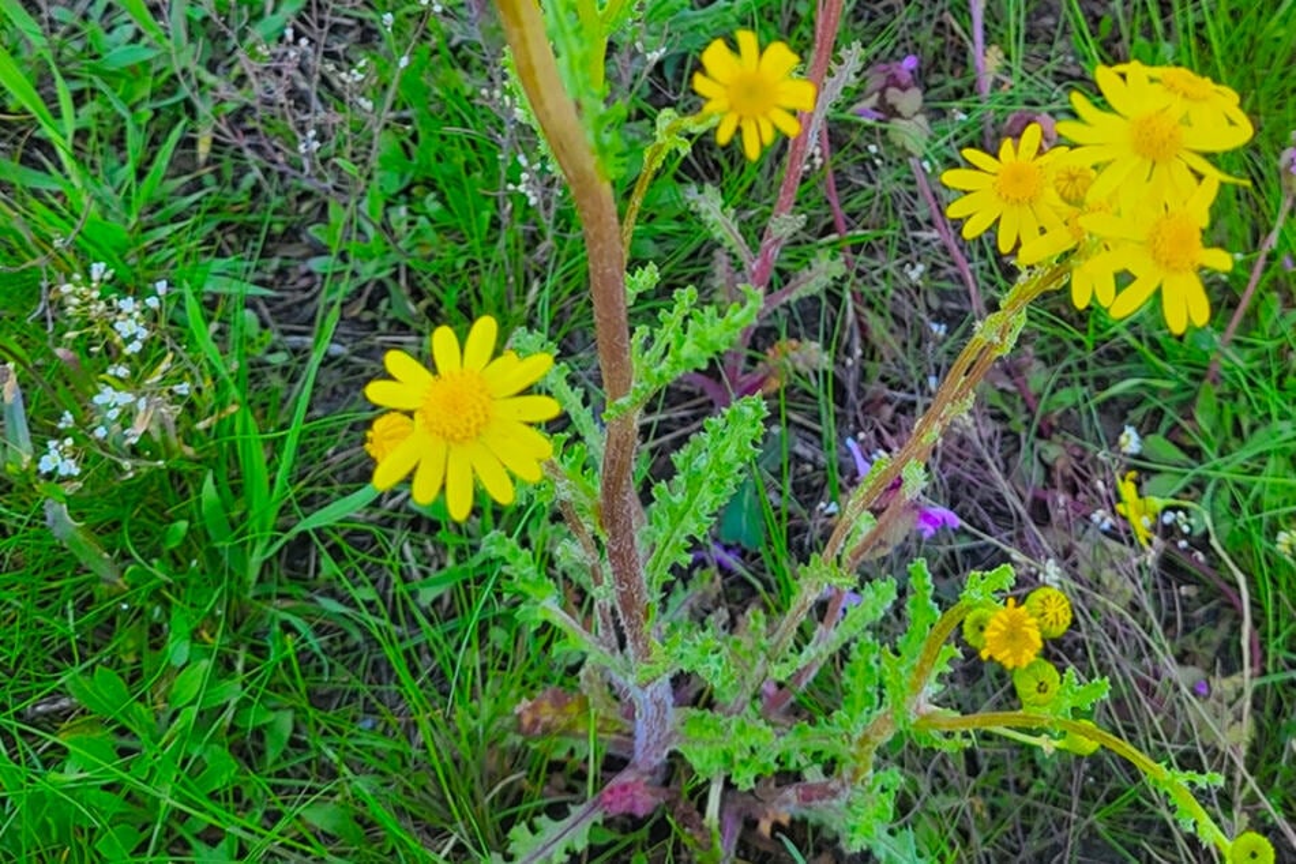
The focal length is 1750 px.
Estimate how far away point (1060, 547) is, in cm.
36.5
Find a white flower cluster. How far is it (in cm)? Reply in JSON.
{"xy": [121, 369], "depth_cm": 32.8}
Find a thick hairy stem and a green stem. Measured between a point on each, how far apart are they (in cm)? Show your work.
Thick hairy stem: pixel (946, 402), depth ~ 24.9 cm
Green stem: pixel (1093, 736), depth ~ 24.2 cm
Offset in the image plane ~ 5.0 cm
Depth offset = 24.9 - 24.2 = 0.7 cm
Distance = sqrt(offset in the image plane**2 + depth offset**2) = sqrt(5.0**2 + 0.7**2) = 5.0 cm
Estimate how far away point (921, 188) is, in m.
0.393
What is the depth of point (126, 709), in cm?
32.9
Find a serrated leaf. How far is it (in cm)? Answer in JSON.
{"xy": [699, 485], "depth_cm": 26.5}
